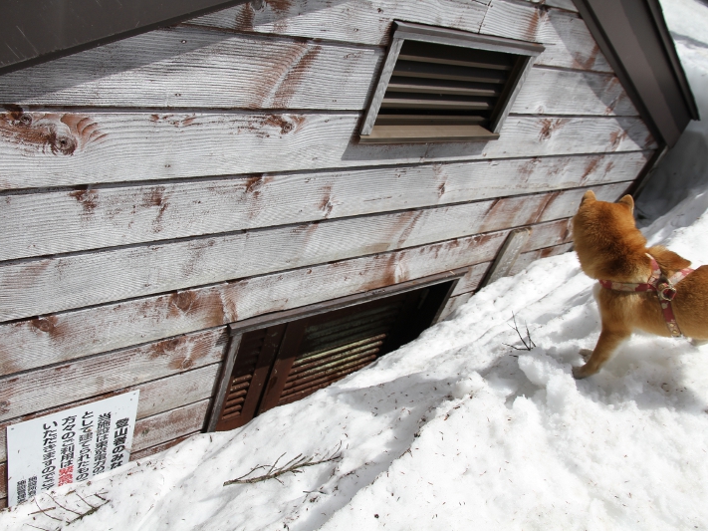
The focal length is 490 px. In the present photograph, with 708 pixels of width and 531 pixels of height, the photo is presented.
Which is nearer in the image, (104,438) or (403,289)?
(104,438)

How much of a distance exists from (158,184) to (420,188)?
139 cm

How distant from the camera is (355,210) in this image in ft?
8.26

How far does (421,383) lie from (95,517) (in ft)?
6.33

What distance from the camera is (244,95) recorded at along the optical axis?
1.80 meters

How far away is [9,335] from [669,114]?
4238 mm

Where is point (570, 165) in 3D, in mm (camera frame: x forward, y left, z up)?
(3341, -1493, 688)

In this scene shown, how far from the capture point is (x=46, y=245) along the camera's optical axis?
1.76m

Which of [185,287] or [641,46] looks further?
[641,46]

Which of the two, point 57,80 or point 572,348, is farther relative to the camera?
point 572,348

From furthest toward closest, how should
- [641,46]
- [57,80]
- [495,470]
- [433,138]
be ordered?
1. [641,46]
2. [433,138]
3. [495,470]
4. [57,80]

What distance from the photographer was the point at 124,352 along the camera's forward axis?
233cm

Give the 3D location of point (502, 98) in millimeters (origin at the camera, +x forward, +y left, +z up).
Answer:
(2621, -804, 906)

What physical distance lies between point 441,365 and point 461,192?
1055mm

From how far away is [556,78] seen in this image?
2701mm

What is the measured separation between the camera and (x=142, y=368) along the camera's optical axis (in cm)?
246

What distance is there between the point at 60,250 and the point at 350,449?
1.53 metres

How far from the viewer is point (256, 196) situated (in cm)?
212

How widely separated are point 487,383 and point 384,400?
587mm

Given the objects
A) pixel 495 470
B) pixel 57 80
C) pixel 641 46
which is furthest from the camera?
pixel 641 46

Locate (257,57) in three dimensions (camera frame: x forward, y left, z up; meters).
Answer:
(1.75, 0.35, 0.75)

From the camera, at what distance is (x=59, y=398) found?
2.30 meters

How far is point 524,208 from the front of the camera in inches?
134
